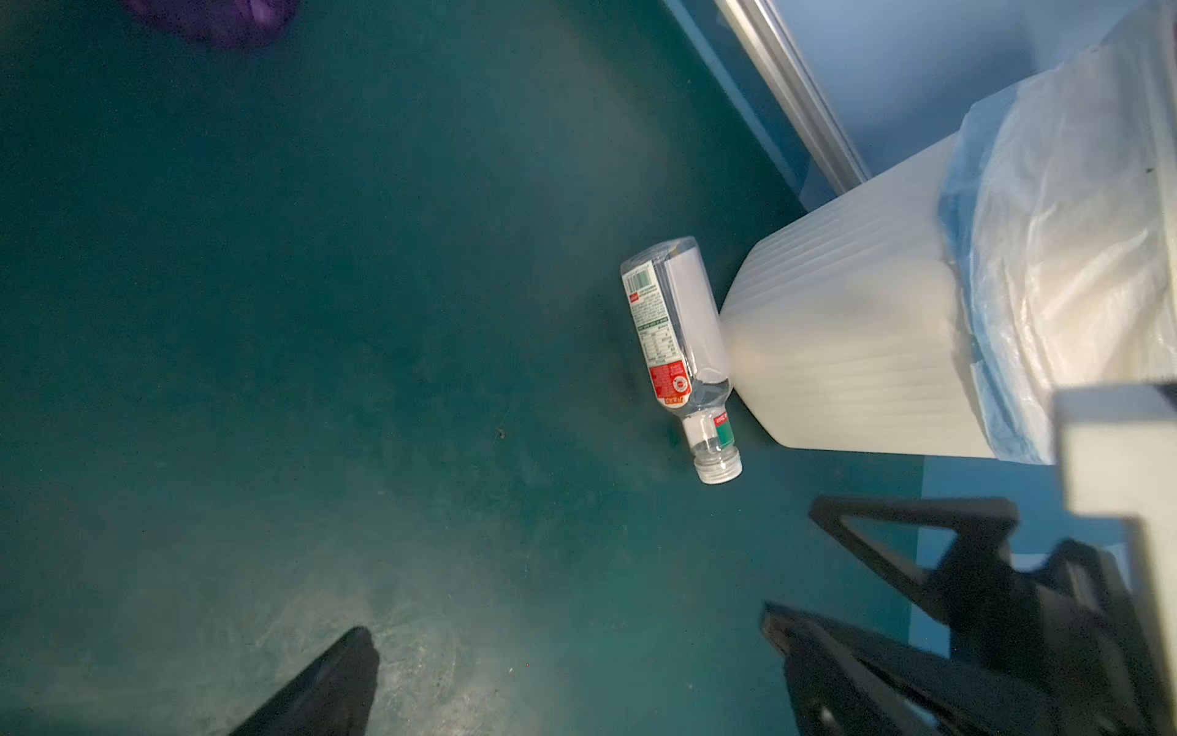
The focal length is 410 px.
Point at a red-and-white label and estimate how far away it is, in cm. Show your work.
Position in the image: (670, 344)
Edges: (637, 267), (678, 406)
Size in the image = sqrt((678 - 637)^2 + (406 - 267)^2) = 145 px
True size ≈ 10.8 cm
Distance = focal length * true size / size in the image = 410 * 10.8 / 145 = 30.5 cm
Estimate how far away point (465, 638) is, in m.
0.276
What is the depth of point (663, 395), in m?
0.338
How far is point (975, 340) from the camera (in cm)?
26.4
